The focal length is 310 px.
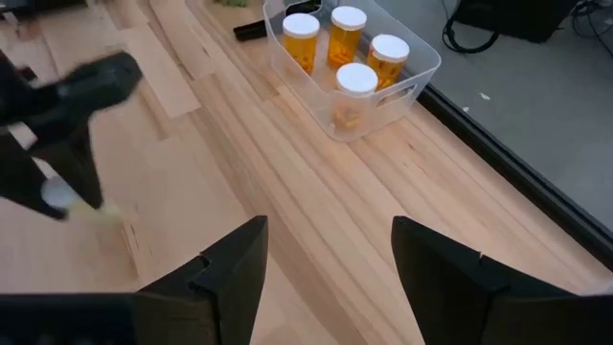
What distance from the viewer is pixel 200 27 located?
0.478 meters

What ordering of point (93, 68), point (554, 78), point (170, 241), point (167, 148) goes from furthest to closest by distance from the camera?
point (554, 78) > point (167, 148) > point (170, 241) > point (93, 68)

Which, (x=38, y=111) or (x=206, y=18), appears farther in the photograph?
(x=206, y=18)

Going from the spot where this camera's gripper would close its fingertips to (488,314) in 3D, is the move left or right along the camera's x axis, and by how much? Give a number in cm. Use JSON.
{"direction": "right", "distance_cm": 2.5}

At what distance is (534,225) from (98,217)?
455 millimetres

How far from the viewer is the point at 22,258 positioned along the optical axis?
27.7 cm

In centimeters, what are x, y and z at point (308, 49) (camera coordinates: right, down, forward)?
(0.3, -15.9, 39.2)

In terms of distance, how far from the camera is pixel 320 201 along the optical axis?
1.082 feet

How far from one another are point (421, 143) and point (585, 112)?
1805mm

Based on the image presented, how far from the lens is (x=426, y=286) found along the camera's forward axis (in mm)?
82

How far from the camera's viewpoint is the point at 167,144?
0.355 meters

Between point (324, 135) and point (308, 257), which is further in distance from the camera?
point (324, 135)

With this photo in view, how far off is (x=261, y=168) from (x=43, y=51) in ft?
1.187

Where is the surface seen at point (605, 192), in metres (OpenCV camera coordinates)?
(1.292, 0.075, 1.326)

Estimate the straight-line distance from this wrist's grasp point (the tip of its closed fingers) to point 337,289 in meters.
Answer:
0.195

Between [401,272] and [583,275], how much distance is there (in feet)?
1.088

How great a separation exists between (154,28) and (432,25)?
6.328 feet

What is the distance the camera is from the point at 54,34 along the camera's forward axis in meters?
0.446

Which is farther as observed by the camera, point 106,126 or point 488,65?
point 488,65

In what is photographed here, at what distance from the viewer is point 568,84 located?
171.5 cm

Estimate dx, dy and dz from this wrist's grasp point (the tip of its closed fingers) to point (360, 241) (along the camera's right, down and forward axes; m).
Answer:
(0.044, 0.049, 0.200)

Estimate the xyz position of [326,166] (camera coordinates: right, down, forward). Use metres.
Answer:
(0.023, -0.010, 0.354)

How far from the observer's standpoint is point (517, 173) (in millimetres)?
353

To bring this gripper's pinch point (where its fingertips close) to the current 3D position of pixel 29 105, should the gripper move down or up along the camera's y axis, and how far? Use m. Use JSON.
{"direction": "up", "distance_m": 0.062}

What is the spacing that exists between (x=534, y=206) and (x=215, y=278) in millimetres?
396

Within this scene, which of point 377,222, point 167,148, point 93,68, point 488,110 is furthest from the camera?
point 488,110

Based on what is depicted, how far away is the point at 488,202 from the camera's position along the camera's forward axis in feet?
1.131
